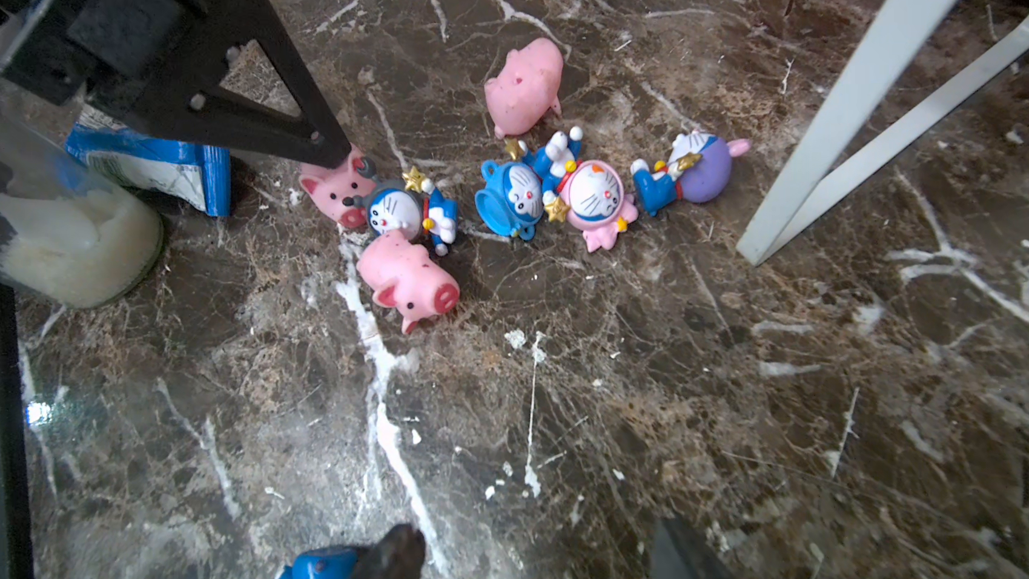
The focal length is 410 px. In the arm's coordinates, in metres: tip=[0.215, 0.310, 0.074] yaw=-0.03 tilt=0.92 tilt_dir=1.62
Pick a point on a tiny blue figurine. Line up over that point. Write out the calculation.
Tiny blue figurine: at (314, 578)
Spot straight below the gripper: (557, 532)
Gap right in the image: about -0.081 m
Gap up in the image: about -0.013 m
Image right, in the arm's axes = (cos(yaw), sin(yaw)) = (cos(-0.03), sin(-0.03)) = (1.000, -0.030)
Image up, in the arm's axes = (-sin(yaw), cos(yaw)) = (0.030, 1.000)
Move = gap right * image right + gap up * image up = -0.081 * (1.000, -0.030) + (-0.013) * (0.030, 1.000) = (-0.081, -0.011) m
New position = tip + move = (0.215, 0.310) + (-0.081, -0.011) = (0.134, 0.299) m
Length of the move = sqrt((-0.081)^2 + (-0.011)^2) = 0.082 m
Already lined up (within 0.02 m)? 0.082 >= 0.02, so no
